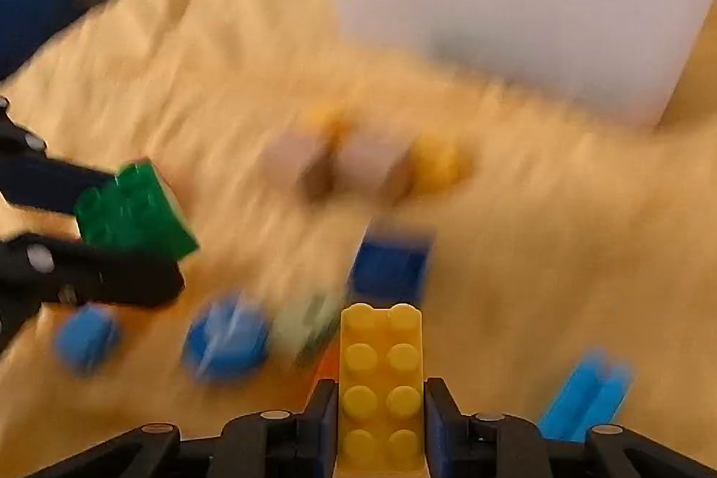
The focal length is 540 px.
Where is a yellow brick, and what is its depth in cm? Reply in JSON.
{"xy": [379, 377], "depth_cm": 13.3}
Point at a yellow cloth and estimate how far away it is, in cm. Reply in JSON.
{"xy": [676, 246], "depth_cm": 24.4}
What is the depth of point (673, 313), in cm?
22.4
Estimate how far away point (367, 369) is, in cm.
13.2
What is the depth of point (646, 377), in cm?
20.7
